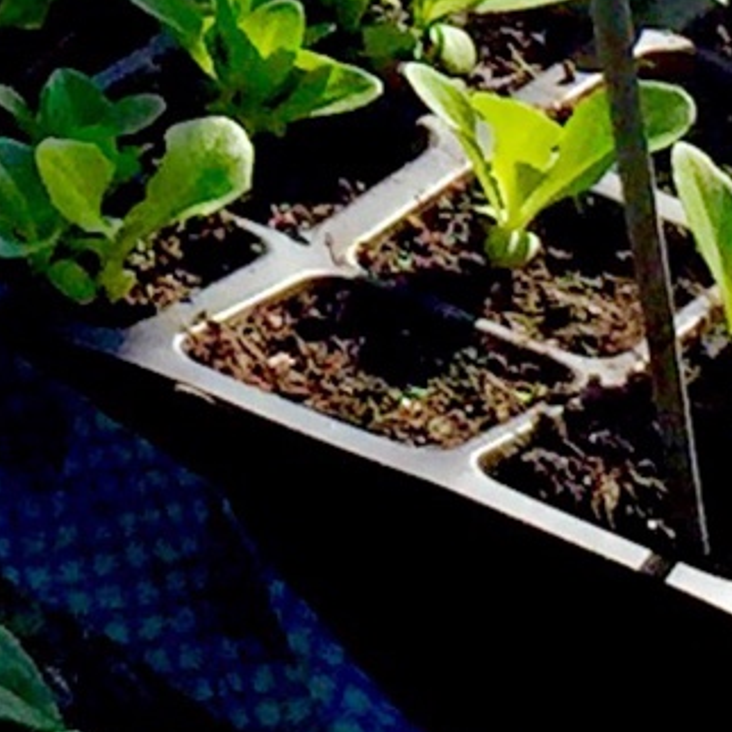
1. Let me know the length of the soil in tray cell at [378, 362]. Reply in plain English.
End to end, the soil in tray cell at [378, 362] spans about 6 centimetres.
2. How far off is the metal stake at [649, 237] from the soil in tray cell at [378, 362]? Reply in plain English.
Between the soil in tray cell at [378, 362] and the metal stake at [649, 237], the distance is 9 centimetres.
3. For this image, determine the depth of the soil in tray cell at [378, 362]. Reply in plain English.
The camera sees the soil in tray cell at [378, 362] at a depth of 57 centimetres.
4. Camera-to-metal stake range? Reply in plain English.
In camera coordinates, the metal stake has a depth of 49 centimetres.
